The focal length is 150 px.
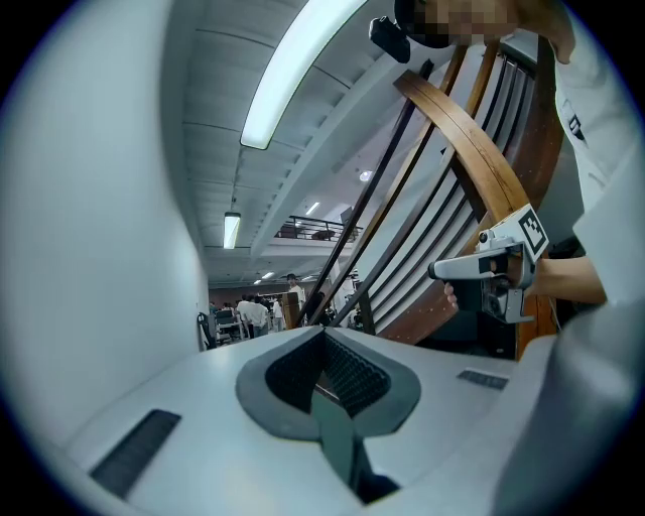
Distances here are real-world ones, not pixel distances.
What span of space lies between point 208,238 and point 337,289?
9.764 ft

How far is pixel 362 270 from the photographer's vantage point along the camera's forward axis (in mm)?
2861

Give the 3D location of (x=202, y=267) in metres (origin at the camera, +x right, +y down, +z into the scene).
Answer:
(-2.541, 0.277, 2.746)

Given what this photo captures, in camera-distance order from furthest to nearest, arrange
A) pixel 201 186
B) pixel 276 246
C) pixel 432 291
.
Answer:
pixel 276 246 → pixel 201 186 → pixel 432 291

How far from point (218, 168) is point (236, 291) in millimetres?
5339

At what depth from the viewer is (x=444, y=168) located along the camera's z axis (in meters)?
0.517

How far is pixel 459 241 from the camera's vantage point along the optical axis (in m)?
1.418

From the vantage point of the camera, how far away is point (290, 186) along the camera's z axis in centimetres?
160.5

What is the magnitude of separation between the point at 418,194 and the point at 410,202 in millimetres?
172

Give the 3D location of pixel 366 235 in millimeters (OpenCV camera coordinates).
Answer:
(280, -121, 923)

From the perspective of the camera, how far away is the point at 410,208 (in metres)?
2.065

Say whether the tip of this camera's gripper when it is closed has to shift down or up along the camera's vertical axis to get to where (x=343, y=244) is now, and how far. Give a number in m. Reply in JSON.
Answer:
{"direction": "up", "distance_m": 0.132}

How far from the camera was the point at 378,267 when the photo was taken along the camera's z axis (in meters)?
0.854

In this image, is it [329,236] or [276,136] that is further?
[329,236]

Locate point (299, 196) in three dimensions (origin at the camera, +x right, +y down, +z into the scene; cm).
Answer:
(-26.3, -71.3, 176.6)

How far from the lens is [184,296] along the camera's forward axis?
140.8cm

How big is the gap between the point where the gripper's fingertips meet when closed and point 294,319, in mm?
1887

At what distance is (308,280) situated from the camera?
5783 millimetres

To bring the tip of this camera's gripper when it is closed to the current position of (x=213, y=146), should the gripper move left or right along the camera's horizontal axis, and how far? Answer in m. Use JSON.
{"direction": "left", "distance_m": 1.006}

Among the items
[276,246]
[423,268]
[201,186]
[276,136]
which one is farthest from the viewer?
[276,246]

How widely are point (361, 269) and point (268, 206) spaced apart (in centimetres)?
201.5

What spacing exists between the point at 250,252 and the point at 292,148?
299.1 cm

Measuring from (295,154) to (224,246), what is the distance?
1944mm

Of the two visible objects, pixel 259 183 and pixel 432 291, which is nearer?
pixel 432 291

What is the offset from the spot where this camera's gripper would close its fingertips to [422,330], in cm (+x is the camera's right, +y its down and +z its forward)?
(55.0, 36.3, 58.6)

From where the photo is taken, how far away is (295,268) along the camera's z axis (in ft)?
17.832

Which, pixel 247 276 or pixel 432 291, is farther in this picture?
pixel 247 276
